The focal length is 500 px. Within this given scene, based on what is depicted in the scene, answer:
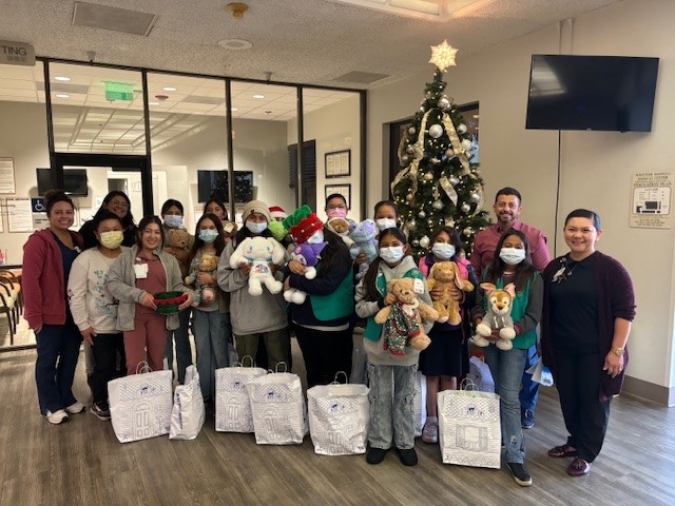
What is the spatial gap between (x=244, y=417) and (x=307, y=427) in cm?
43

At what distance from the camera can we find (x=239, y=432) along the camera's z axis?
3312mm

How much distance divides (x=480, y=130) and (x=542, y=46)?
38.5 inches

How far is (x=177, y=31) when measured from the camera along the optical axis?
4.43m

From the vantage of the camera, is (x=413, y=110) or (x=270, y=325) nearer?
(x=270, y=325)

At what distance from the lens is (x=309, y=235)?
3.12m

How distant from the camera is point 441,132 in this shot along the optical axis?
13.0ft

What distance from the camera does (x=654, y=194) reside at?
3.70 metres

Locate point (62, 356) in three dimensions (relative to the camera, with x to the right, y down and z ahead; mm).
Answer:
(-1973, 746, 3572)

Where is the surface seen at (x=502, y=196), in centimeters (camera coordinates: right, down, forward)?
(108, -37, 327)

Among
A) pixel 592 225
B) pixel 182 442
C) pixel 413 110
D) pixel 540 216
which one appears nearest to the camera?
pixel 592 225

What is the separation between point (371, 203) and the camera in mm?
7035

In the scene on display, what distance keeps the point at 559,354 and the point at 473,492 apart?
0.89 metres

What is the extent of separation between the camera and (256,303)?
338 centimetres

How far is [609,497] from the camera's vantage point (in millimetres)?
2607

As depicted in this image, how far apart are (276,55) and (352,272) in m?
3.04

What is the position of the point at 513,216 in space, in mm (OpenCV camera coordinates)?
(1156, -240, 3275)

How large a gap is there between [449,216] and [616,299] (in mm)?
1599

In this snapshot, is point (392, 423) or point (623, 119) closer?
point (392, 423)

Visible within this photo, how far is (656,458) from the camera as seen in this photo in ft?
9.88

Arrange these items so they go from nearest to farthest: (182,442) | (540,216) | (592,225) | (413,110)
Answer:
1. (592,225)
2. (182,442)
3. (540,216)
4. (413,110)

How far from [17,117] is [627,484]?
634 centimetres

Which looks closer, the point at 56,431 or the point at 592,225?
the point at 592,225
